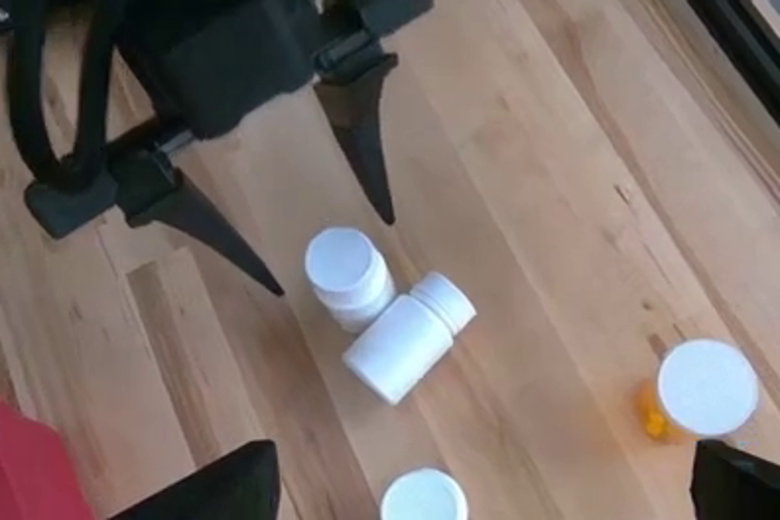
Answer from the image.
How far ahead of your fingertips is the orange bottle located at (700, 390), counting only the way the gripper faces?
172 millimeters
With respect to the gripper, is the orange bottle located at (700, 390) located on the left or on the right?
right
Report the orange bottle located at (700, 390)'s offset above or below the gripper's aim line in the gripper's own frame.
62 millimeters down
